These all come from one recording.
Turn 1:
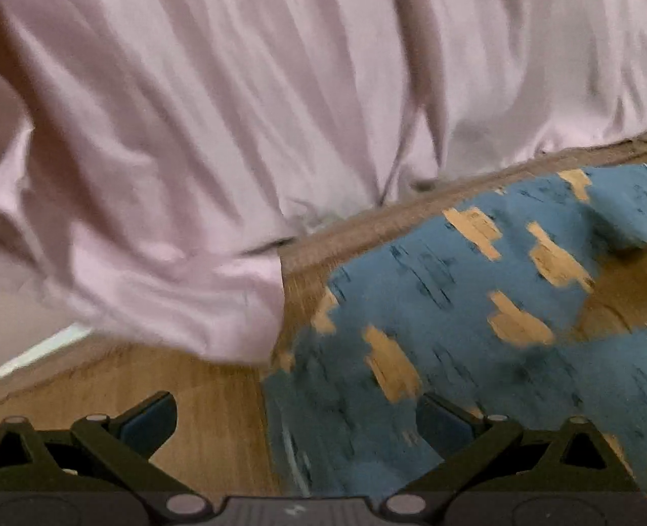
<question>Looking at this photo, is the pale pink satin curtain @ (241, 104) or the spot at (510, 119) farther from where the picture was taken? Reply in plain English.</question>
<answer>Comparing how far the pale pink satin curtain @ (241, 104) and the spot at (510, 119) are from the camera, the farther is the spot at (510, 119).</answer>
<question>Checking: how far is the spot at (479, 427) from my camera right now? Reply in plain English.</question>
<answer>The spot at (479, 427) lies at roughly 91 mm from the camera.</answer>
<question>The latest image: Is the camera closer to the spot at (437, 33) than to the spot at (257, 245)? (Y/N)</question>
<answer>Y</answer>
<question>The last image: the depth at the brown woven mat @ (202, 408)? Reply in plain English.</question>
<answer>The brown woven mat @ (202, 408) lies at roughly 336 mm from the camera.</answer>
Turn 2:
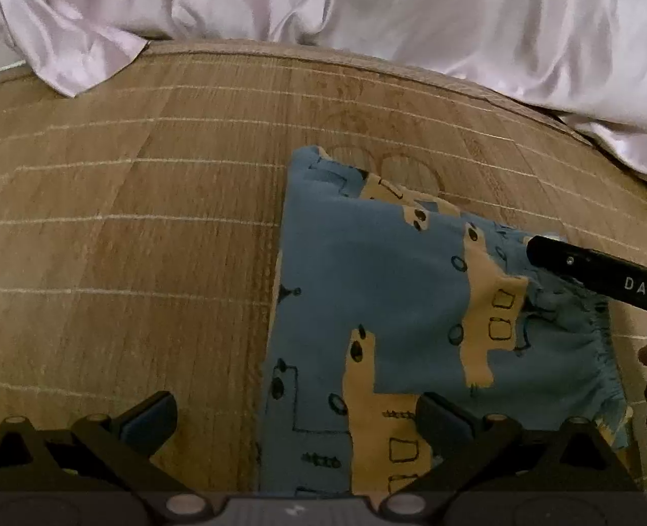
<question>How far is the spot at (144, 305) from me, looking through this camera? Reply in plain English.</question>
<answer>The z-distance from the camera to the spot at (144, 305) is 178 mm.</answer>
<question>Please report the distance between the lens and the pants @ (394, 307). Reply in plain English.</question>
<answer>Seen from the camera, the pants @ (394, 307) lie at a depth of 164 mm.</answer>
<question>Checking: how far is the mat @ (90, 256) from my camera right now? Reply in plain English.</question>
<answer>From the look of it, the mat @ (90, 256) is 190 mm from the camera.</answer>
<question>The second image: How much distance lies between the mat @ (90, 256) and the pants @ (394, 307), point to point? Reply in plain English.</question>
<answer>The vector from the mat @ (90, 256) to the pants @ (394, 307) has a length of 172 mm.</answer>
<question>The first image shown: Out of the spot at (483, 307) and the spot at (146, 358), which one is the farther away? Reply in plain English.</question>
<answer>Out of the spot at (483, 307) and the spot at (146, 358), the one further from the camera is the spot at (146, 358).</answer>
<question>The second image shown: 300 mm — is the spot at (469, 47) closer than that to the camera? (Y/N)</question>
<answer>N</answer>
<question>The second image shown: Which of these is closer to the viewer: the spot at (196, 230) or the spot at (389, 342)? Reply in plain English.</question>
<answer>Comparing the spot at (196, 230) and the spot at (389, 342), the smaller distance from the camera belongs to the spot at (389, 342).</answer>
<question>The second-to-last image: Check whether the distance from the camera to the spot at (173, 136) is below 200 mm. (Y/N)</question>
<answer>N</answer>
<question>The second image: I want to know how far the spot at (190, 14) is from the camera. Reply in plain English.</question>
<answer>The depth of the spot at (190, 14) is 384 mm.</answer>
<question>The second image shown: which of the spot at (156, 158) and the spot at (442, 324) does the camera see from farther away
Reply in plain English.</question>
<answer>Of the spot at (156, 158) and the spot at (442, 324), the camera is farther from the spot at (156, 158).</answer>
